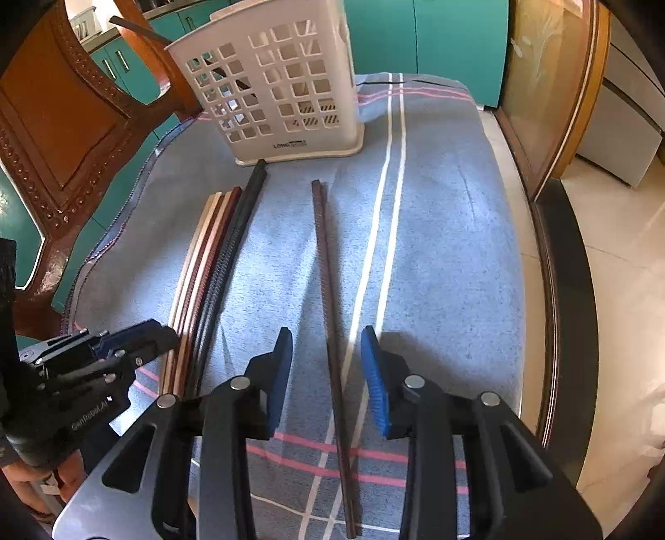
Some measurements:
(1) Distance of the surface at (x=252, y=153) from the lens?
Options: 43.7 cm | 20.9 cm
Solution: 20.9 cm
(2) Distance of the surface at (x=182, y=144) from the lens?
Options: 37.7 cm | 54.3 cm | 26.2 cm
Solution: 26.2 cm
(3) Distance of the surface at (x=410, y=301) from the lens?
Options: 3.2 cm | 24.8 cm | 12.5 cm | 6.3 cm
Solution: 12.5 cm
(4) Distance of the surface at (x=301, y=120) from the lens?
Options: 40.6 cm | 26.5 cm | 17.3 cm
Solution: 17.3 cm
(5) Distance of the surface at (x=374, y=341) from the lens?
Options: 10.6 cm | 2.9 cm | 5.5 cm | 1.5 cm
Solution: 10.6 cm
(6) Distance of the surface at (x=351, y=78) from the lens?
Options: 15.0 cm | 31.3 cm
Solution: 15.0 cm
